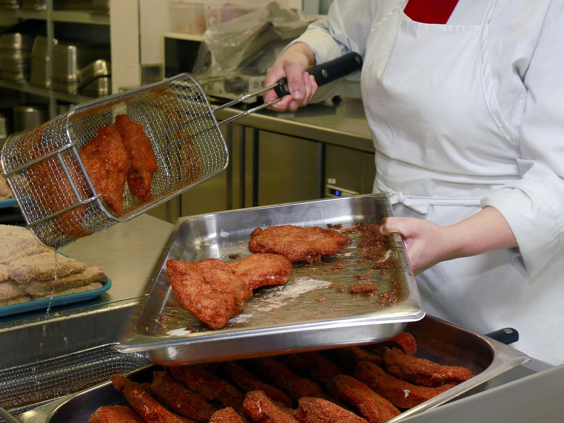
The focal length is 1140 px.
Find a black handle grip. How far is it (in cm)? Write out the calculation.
Location: (328, 71)
Endpoints: (274, 91), (362, 59)
Span in pixels = √((362 − 274)² + (91 − 59)²) = 94 px
Actual span ≈ 16.3 cm
Depth = focal length × actual span ÷ span in pixels = 1140 × 16.3 ÷ 94 = 197.7 cm
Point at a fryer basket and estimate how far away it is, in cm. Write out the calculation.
Location: (166, 128)
Endpoints: (15, 196), (359, 58)
Span in pixels = √((359 − 15)² + (196 − 58)²) = 371 px
Actual span ≈ 55.9 cm
Depth = focal length × actual span ÷ span in pixels = 1140 × 55.9 ÷ 371 = 171.8 cm
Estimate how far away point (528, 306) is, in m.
1.801
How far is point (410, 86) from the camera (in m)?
1.769
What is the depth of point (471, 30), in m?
1.717
